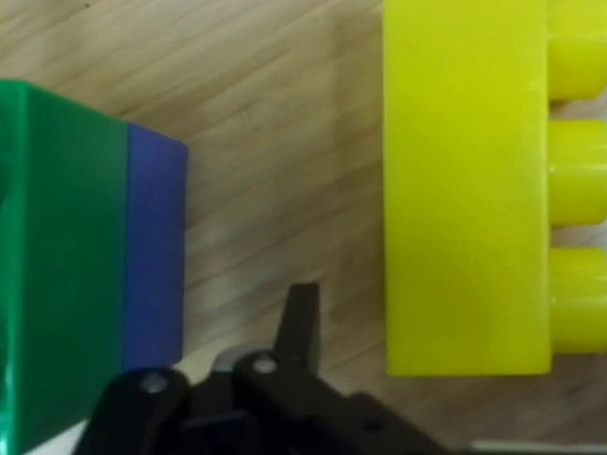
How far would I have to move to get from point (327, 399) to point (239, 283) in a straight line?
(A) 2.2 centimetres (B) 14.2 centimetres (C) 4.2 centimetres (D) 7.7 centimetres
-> (D)
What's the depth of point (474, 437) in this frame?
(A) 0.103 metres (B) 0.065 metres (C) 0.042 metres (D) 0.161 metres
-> (D)
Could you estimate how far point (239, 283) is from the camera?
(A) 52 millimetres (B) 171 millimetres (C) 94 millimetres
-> (B)
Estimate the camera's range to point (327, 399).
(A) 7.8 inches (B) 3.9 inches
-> (B)
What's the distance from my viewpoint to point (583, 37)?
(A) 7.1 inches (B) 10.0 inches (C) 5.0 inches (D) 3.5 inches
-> (C)
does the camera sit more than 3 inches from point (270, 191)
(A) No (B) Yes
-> (B)
